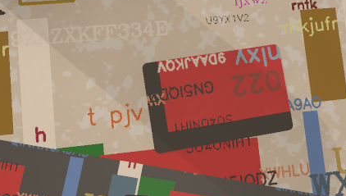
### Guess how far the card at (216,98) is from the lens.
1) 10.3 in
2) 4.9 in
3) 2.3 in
1) 10.3 in

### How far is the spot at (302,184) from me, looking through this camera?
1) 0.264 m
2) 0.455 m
1) 0.264 m

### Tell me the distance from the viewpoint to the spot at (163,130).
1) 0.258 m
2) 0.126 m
1) 0.258 m

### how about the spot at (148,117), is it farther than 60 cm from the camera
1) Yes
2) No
2) No

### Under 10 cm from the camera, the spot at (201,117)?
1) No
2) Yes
1) No

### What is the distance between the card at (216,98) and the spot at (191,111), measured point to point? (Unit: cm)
1.7 cm

